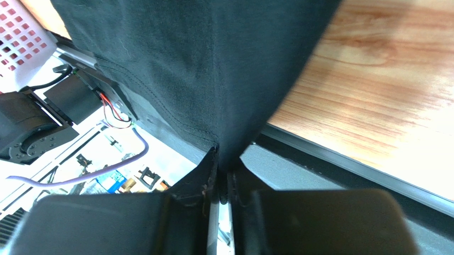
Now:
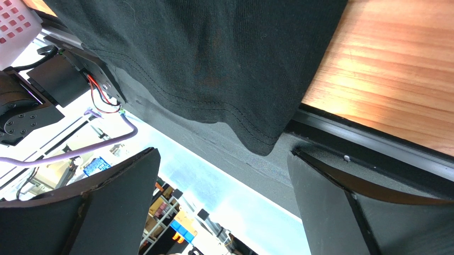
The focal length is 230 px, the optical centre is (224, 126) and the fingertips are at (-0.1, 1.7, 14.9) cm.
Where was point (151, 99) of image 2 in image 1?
[162, 120]
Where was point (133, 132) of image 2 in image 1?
[144, 151]
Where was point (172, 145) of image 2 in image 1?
[183, 161]
